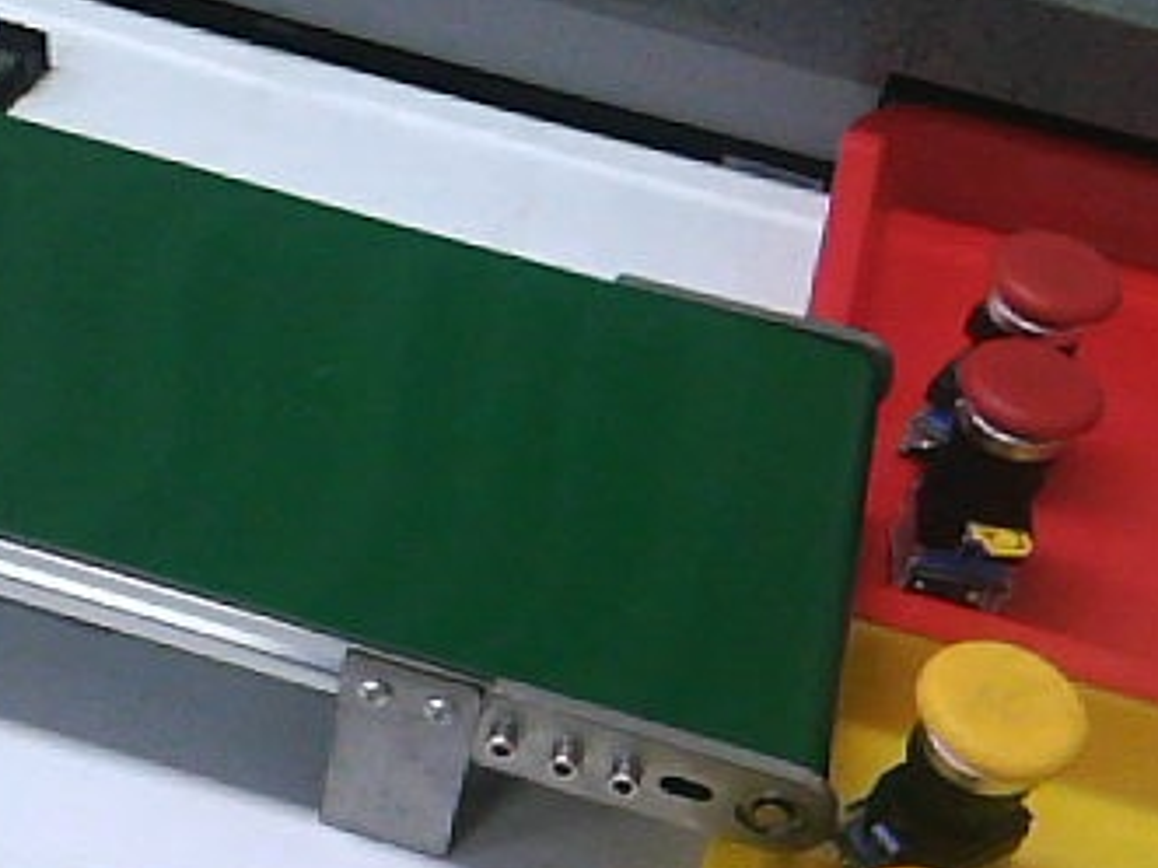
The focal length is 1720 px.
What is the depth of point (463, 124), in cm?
64.1
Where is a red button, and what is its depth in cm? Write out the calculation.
Position in the image: (1037, 393)
Opposite edges: (960, 392), (1100, 392)
Size in the image = 1100 - 960 = 140 px
True size ≈ 3.7 cm
Depth = focal length · true size / size in the image = 1720 · 3.7 / 140 = 45.5 cm
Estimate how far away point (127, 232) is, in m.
0.471
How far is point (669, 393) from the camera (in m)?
0.454
